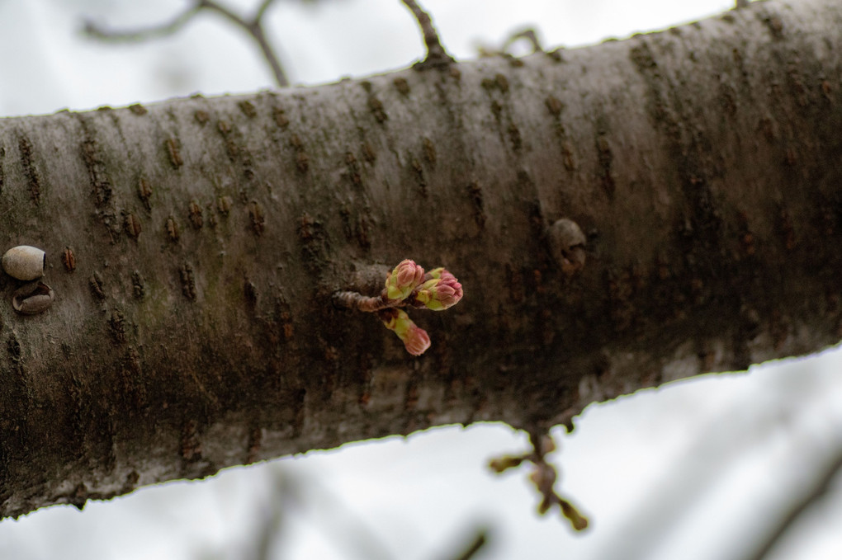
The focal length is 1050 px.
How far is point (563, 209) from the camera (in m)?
0.26
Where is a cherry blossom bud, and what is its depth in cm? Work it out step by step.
Location: (440, 292)
Edges: (417, 299), (461, 285)
Span in pixels = √((461 − 417)² + (299 − 285)²) = 46 px
True span ≈ 1.0 cm
Distance = focal length × true span / span in pixels = 1050 × 1.0 / 46 = 22.8 cm
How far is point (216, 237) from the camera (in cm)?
24.4
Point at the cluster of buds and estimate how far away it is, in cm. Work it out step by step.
Location: (408, 294)
Edges: (337, 303), (461, 288)
Span in pixels = √((461 − 337)² + (303 − 288)²) = 125 px
True span ≈ 2.7 cm
Distance = focal length × true span / span in pixels = 1050 × 2.7 / 125 = 22.7 cm
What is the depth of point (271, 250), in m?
0.25
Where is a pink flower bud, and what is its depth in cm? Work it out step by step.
Location: (406, 331)
Edges: (384, 309), (425, 350)
Span in pixels = √((425 − 384)² + (350 − 309)²) = 58 px
True span ≈ 1.3 cm
Distance = focal length × true span / span in pixels = 1050 × 1.3 / 58 = 23.5 cm
